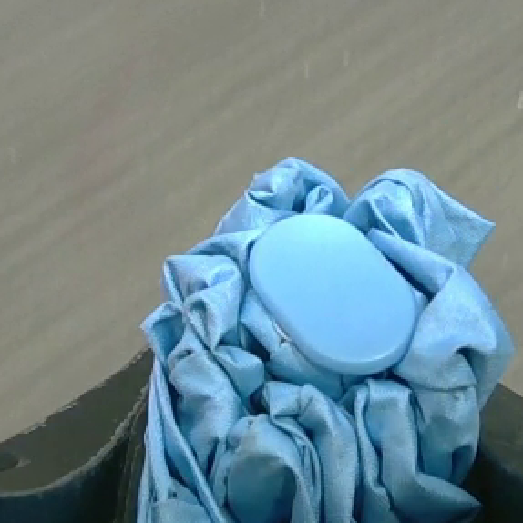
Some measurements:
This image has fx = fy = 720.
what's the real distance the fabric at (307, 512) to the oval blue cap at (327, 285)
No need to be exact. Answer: 0.03 m
